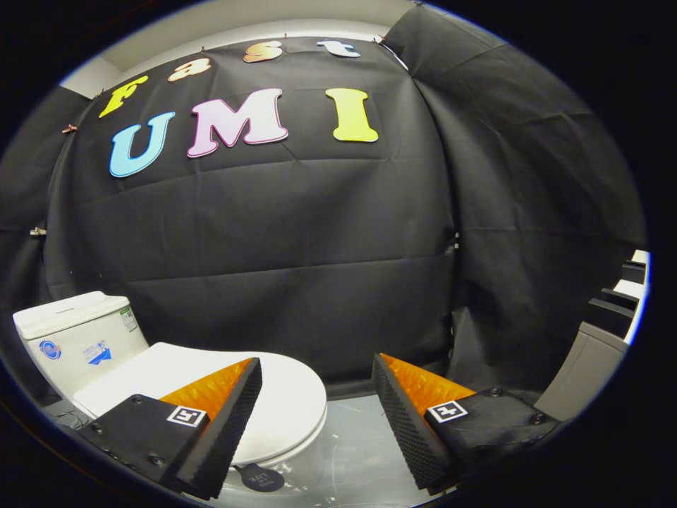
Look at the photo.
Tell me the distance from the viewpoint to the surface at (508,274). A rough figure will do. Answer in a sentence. That's 24 inches.
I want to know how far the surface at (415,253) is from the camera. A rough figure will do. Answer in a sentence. It's 31 inches away.
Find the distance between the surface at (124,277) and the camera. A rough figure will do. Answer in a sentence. Its depth is about 22 inches.
